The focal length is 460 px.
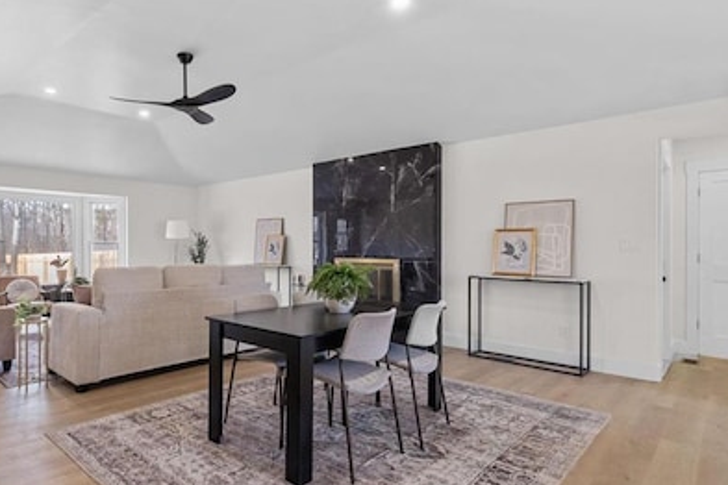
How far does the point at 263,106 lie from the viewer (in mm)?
5350

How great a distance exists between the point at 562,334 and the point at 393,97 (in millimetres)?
2870

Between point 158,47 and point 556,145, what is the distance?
388 centimetres

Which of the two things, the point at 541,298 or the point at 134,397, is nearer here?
the point at 134,397

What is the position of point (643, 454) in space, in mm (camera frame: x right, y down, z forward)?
(1514, 1200, 2954)

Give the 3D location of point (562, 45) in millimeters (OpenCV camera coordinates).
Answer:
(1431, -1494, 3908)

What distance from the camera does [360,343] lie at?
250 centimetres

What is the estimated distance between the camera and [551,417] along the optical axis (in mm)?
3433

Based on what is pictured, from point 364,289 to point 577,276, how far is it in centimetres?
274

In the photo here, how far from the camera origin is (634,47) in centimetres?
385

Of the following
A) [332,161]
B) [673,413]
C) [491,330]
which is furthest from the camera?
[332,161]

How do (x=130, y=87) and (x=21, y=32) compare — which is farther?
(x=130, y=87)

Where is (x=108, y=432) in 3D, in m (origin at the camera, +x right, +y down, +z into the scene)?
(-1.58, 1.18, 2.57)

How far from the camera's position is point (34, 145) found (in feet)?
18.5

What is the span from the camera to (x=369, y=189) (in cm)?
614

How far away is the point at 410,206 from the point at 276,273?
9.04 feet

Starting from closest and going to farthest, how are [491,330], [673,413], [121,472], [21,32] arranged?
[121,472] → [21,32] → [673,413] → [491,330]

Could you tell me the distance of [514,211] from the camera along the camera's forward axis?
5.20m

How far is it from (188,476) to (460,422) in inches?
71.5

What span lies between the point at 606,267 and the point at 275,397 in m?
3.31

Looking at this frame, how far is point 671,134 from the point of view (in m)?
4.57

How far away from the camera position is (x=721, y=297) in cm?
557

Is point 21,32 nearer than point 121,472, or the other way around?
point 121,472
